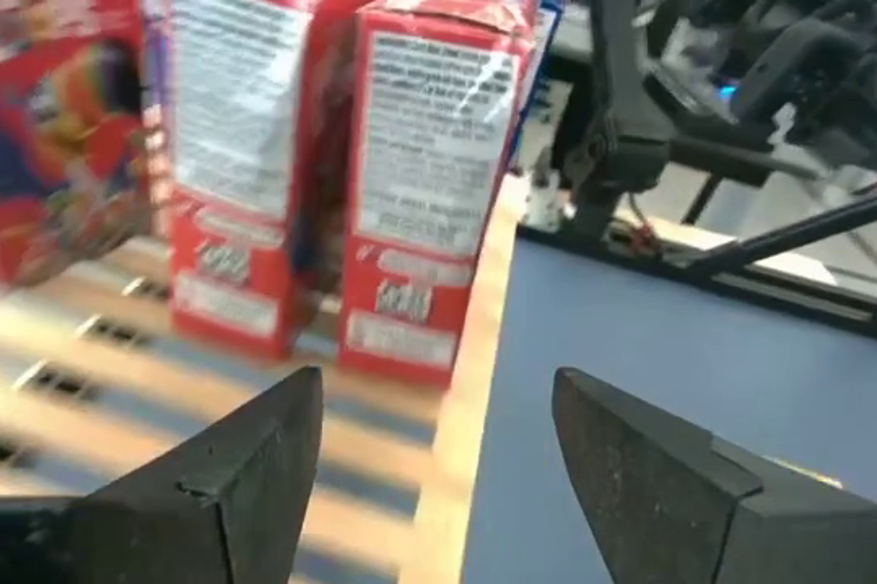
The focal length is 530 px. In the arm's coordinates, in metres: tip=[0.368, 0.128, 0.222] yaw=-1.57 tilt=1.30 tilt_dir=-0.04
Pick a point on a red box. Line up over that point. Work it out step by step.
Red box: at (443, 49)
Going straight down, the gripper lands at: (396, 539)
Gap right in the picture ~ -0.007 m (measured in the arm's xy plane; from this camera angle, the point appears right of the landing spot)
Gap up in the picture ~ 0.054 m
Picture right, in the arm's axes = (cos(yaw), sin(yaw)) = (cos(-1.57), sin(-1.57)) = (0.001, -1.000)
Picture up, in the arm's axes = (-sin(yaw), cos(yaw)) = (1.000, 0.001)
Move = gap right * picture right + gap up * picture up = -0.007 * (0.001, -1.000) + 0.054 * (1.000, 0.001) = (0.054, 0.007) m
New position = tip + move = (0.368, 0.128) + (0.054, 0.007) = (0.422, 0.135) m
Distance to move = sqrt(0.054**2 + 0.007**2) = 0.054 m
Lined up to begin with (within 0.02 m)? 0.054 >= 0.02, so no
